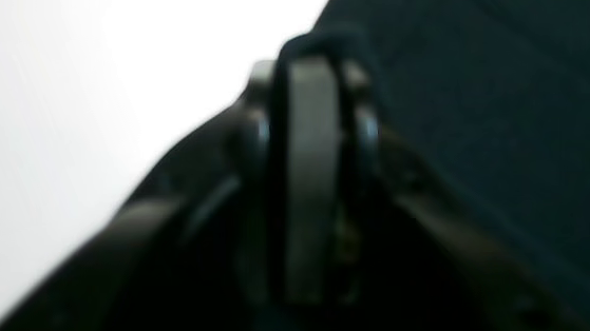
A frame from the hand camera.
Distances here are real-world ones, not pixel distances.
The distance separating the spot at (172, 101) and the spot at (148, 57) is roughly 2.0 centimetres.
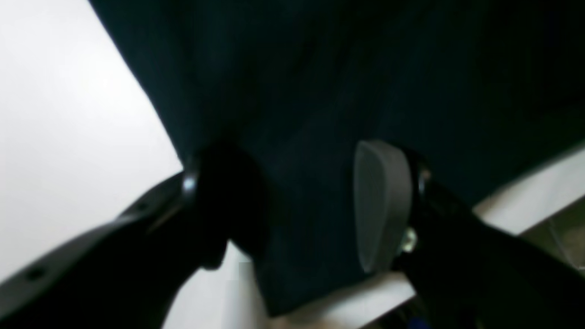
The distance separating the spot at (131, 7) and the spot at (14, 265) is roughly 11.7 centimetres.
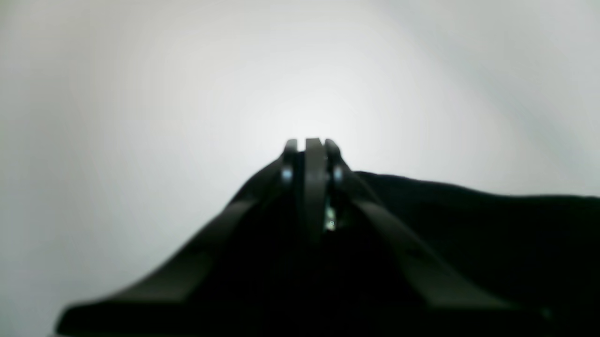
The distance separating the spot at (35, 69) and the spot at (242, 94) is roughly 13.5 centimetres.
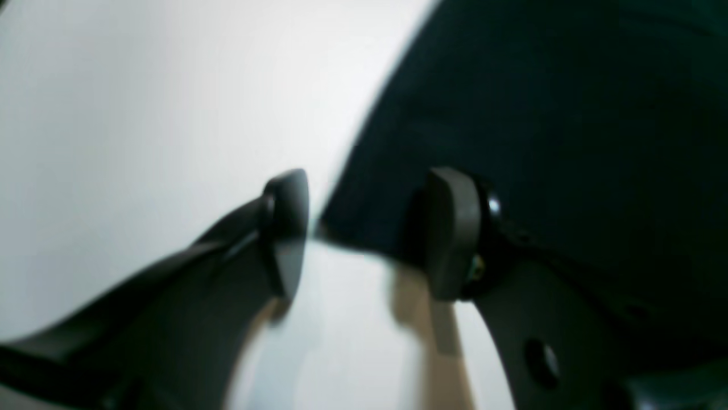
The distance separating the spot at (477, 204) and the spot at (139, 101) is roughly 15.3 centimetres.
